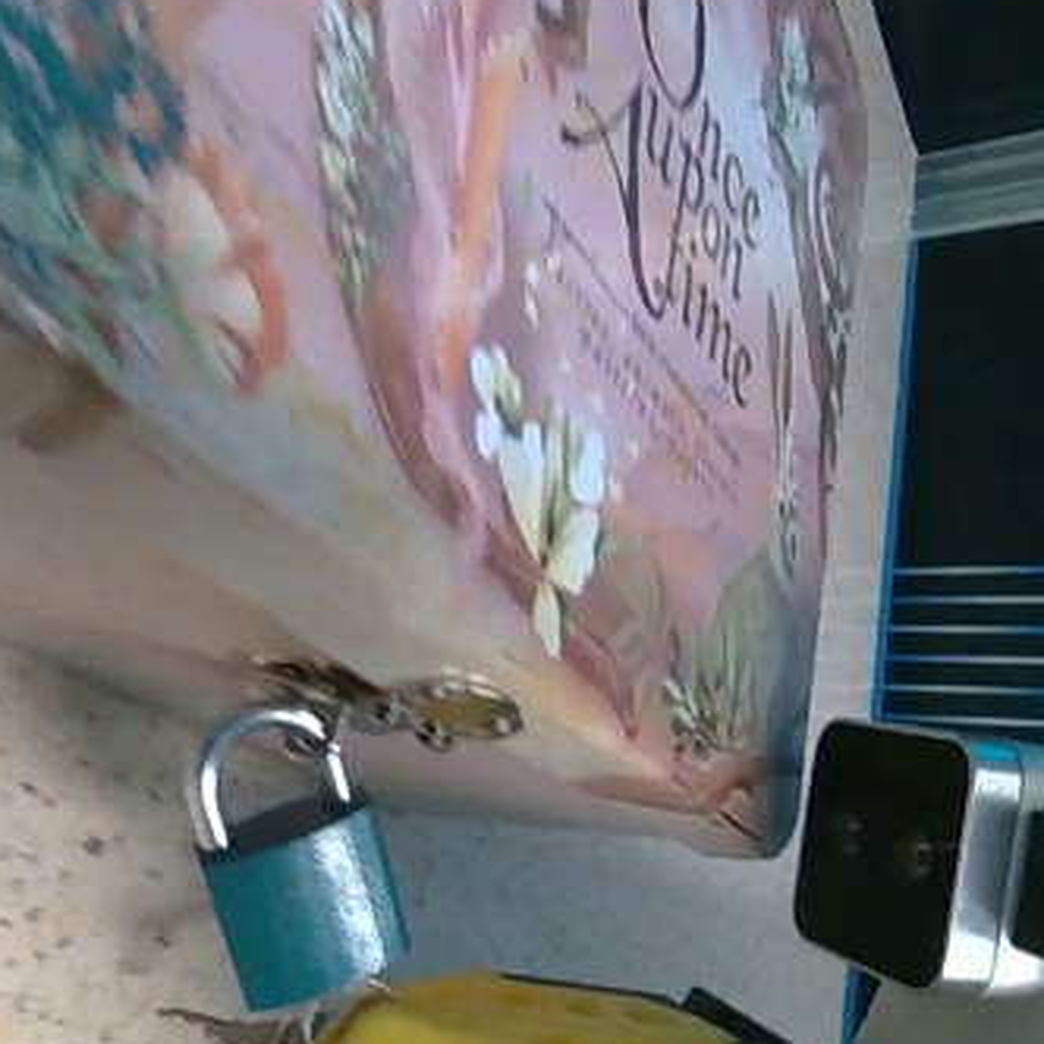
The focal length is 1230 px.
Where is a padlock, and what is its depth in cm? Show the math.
Pixel: (303, 888)
Endpoints: (209, 880), (379, 825)
Size in the image = sqrt((379 - 209)^2 + (880 - 825)^2) = 179 px
Actual size ≈ 2.4 cm
Depth = focal length * actual size / size in the image = 1230 * 2.4 / 179 = 16.5 cm
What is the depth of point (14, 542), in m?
0.127
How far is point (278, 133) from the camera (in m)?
0.101
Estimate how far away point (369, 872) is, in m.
0.167
